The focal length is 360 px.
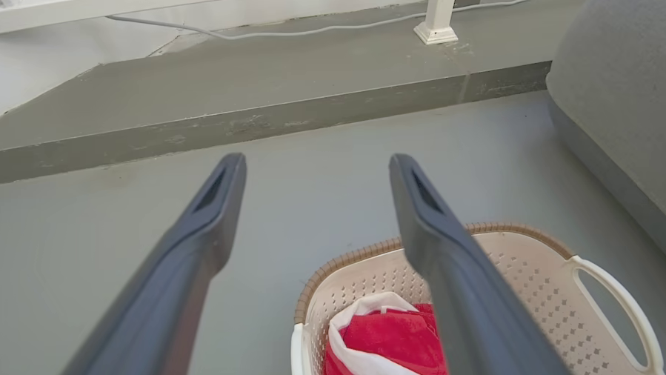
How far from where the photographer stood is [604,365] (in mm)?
362

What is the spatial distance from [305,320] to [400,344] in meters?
0.105

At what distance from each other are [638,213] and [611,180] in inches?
2.11

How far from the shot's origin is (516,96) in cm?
75.2

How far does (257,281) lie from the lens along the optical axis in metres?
0.511

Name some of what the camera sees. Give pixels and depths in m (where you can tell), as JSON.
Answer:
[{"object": "grey cable", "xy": [305, 32]}, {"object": "basket", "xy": [542, 291], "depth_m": 0.417}]

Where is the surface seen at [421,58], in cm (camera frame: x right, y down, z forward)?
(18.1, -26.4, 72.3)

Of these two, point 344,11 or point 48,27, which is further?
point 344,11

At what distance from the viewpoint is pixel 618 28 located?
1.483 ft

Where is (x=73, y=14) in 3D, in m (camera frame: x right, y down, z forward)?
(-0.442, -0.293, 0.543)

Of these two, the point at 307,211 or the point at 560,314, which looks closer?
the point at 560,314

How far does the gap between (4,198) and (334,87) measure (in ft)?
2.084

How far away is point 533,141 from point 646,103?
0.239 m

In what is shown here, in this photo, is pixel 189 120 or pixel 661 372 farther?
pixel 189 120

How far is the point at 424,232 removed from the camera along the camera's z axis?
7.8 centimetres

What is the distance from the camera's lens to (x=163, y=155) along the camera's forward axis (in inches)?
25.74

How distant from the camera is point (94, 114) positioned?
62.3 centimetres

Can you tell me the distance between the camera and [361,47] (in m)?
0.753
